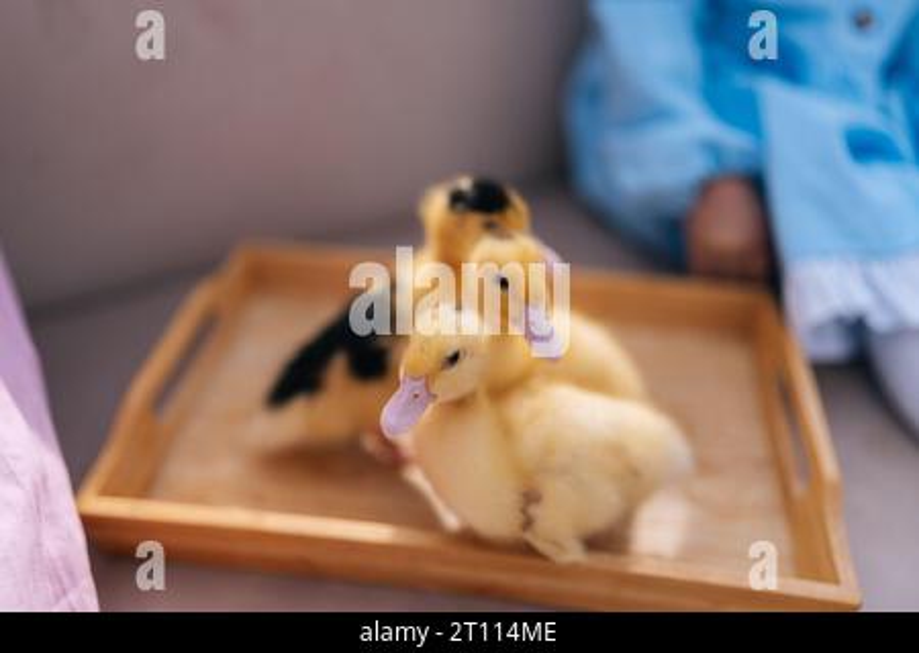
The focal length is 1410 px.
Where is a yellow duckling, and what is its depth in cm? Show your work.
Location: (527, 445)
Endpoints: (397, 392), (646, 494)
Size in the image = √((646 − 397)² + (494 − 392)²) = 269 px
Physical size ≈ 12.7 cm
Distance = focal length × physical size / size in the image = 1410 × 12.7 / 269 = 66.6 cm
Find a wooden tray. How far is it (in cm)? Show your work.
Location: (393, 527)
Endpoints: (111, 435), (834, 478)
Size in the image = √((834 − 111)² + (478 − 435)²) = 724 px
Physical size ≈ 39.0 cm
Distance = focal length × physical size / size in the image = 1410 × 39.0 / 724 = 76.0 cm
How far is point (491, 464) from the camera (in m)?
0.657
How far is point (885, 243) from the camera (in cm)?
78.5
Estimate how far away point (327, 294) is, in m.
0.898
